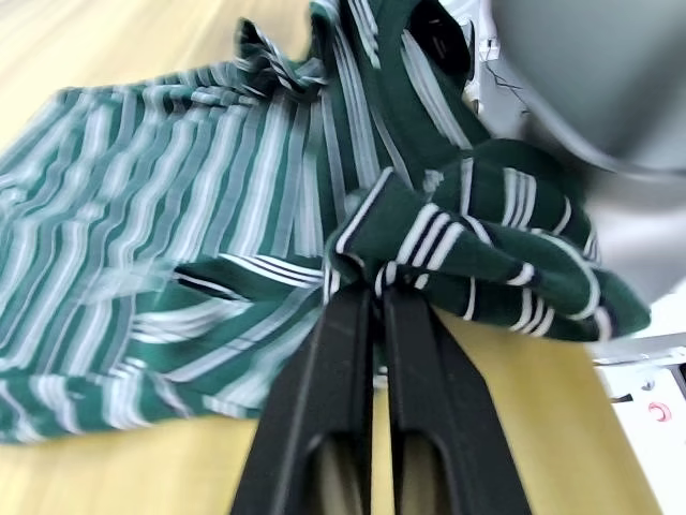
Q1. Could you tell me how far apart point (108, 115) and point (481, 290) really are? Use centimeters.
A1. approx. 34.7 cm

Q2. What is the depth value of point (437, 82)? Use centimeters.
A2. approx. 17.1 cm

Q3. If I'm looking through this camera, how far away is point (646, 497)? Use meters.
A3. approx. 0.112 m

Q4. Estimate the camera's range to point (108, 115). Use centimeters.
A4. approx. 28.4 cm

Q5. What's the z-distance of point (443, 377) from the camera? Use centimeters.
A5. approx. 6.0 cm

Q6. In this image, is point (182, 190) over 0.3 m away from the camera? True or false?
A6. false

